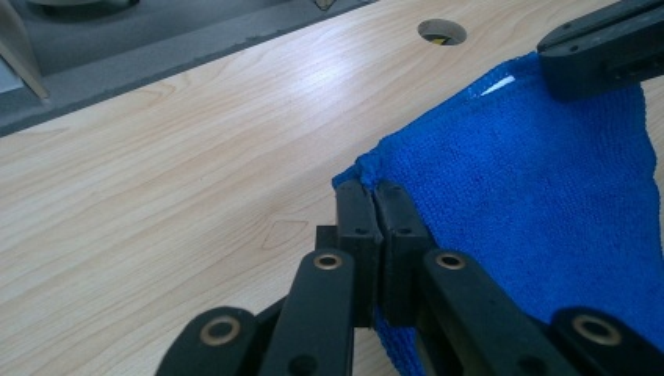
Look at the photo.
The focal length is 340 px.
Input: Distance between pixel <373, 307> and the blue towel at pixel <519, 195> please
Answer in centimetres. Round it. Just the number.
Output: 7
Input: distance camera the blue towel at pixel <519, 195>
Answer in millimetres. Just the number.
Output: 121
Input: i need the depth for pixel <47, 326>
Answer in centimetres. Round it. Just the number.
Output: 17
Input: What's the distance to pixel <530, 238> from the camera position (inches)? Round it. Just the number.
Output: 5
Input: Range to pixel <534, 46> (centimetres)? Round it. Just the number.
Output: 33
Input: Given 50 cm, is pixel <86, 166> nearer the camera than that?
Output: yes
